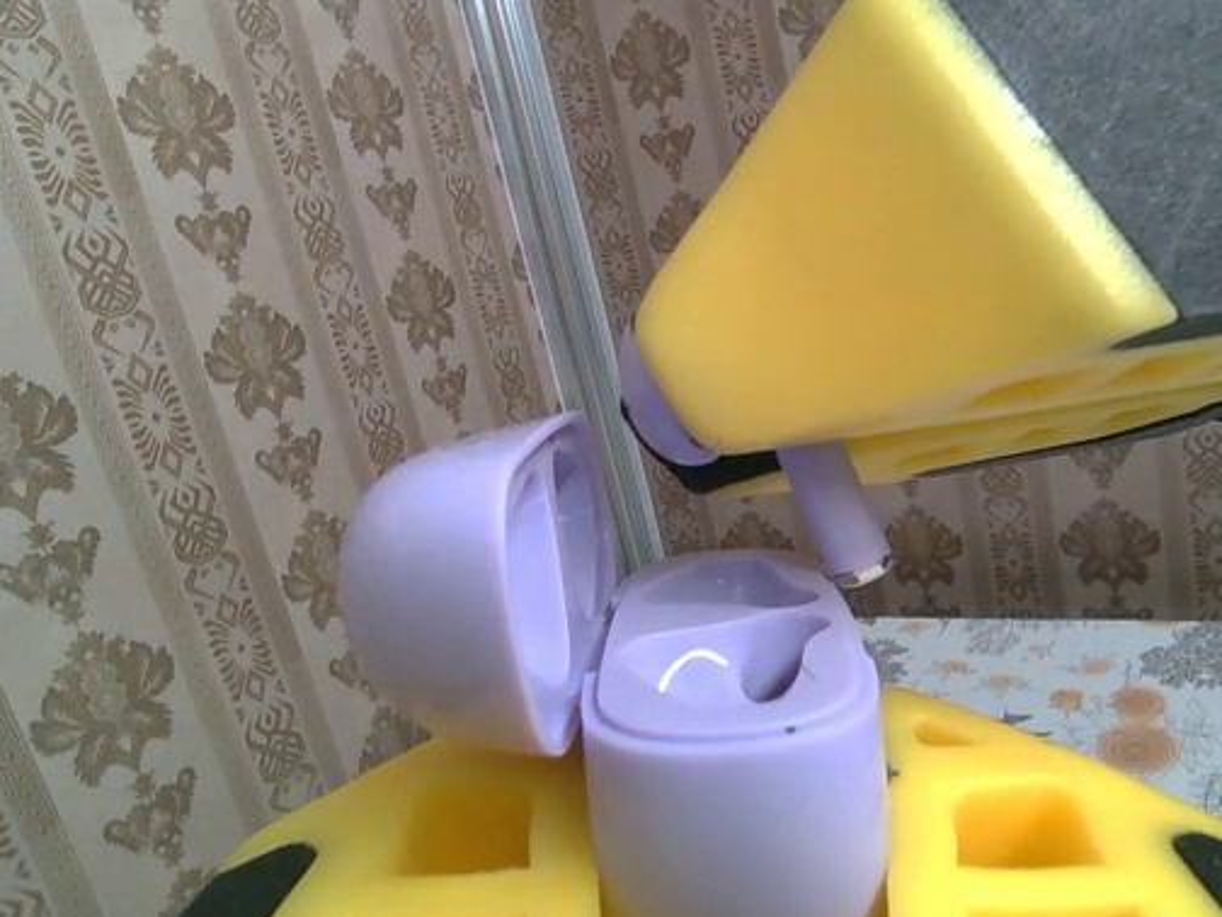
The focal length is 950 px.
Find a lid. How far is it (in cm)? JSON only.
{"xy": [478, 551], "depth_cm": 5.8}
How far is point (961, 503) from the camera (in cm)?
71.8
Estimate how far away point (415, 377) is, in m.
0.65
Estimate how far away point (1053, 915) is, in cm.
5.5
